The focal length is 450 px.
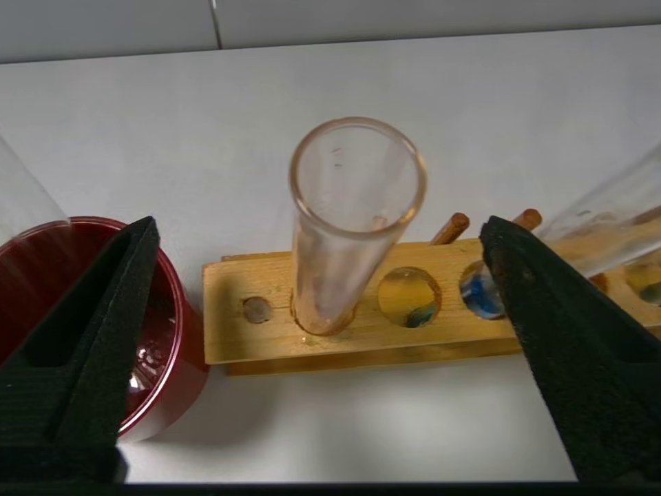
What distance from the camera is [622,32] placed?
32.5 centimetres

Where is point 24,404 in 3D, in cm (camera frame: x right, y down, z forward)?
(-4.8, 2.4, 6.5)

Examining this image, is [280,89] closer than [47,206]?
No

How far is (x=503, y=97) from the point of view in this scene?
0.298m

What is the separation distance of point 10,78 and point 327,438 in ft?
1.005

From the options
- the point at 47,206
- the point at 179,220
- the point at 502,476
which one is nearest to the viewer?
the point at 47,206

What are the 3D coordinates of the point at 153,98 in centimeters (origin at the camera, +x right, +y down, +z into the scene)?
(-11.6, -9.8, 28.1)

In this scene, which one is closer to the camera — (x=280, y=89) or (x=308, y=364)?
(x=308, y=364)

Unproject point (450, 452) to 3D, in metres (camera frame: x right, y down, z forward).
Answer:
(0.057, 0.099, 0.221)

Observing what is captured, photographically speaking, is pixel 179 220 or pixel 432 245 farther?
pixel 179 220

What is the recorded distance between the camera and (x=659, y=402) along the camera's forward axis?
7.3 cm

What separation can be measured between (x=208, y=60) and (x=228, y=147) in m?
0.072

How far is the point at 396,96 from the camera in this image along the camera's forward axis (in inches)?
11.53

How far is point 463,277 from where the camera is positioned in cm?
16.1

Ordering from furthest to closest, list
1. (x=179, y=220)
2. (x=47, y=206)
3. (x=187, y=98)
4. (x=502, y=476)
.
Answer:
(x=187, y=98) → (x=179, y=220) → (x=502, y=476) → (x=47, y=206)

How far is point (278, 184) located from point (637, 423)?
0.216 meters

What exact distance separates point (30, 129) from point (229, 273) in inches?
8.36

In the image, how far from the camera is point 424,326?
0.505 feet

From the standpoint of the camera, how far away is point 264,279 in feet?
0.503

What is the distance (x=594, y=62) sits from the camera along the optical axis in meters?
0.314

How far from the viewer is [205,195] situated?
25.9 cm

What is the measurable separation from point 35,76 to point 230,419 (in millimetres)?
261

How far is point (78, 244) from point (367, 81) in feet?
0.695
